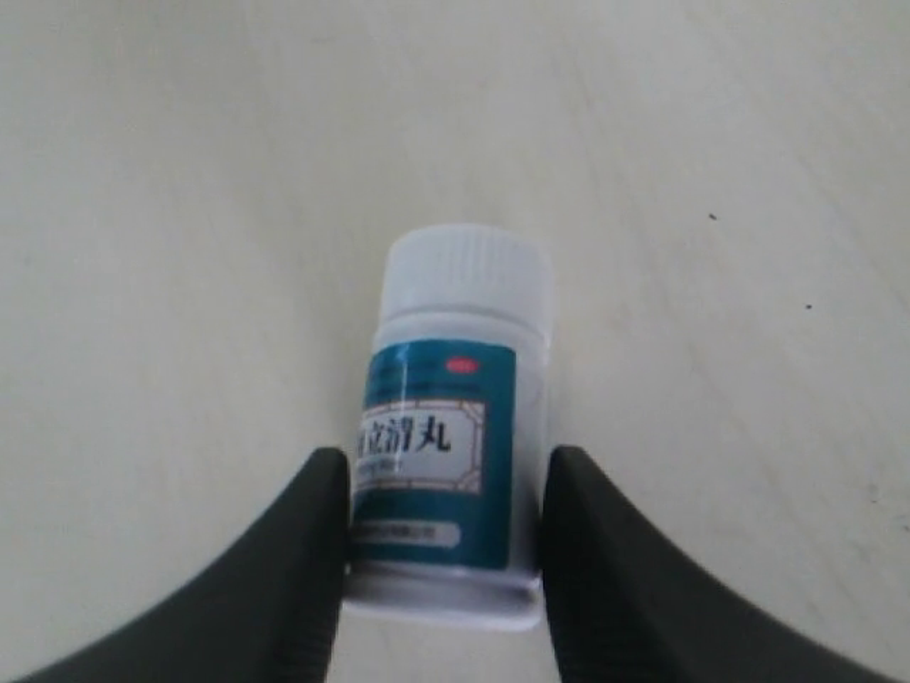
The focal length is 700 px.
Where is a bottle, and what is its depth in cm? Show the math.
Position in the image: (450, 447)
Edges: (441, 620), (471, 224)
Span in the image = √((471 - 441)² + (620 - 224)²) = 397 px
Real span ≈ 6.6 cm
Distance from the camera = focal length × real span / span in the image = 700 × 6.6 / 397 = 11.6 cm
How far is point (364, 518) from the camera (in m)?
0.106
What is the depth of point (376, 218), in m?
0.187
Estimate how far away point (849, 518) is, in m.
0.133
